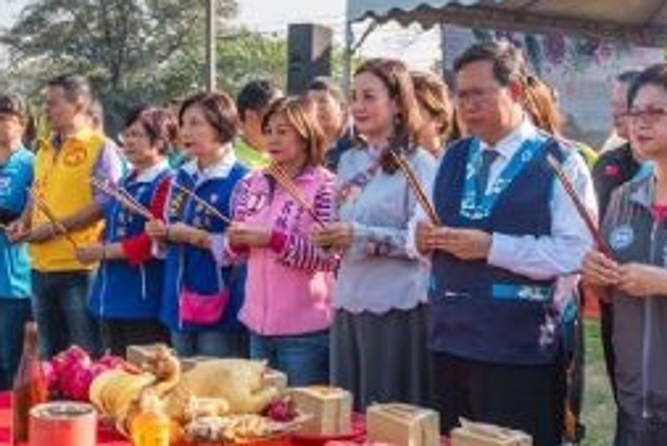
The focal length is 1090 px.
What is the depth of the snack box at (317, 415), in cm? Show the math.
Edges: (292, 411), (354, 411)
Real span ~ 12.4 cm
Span in pixels = 354 - 292 = 62 px
Distance = focal length * real span / span in pixels = 1090 * 12.4 / 62 = 218.0 cm
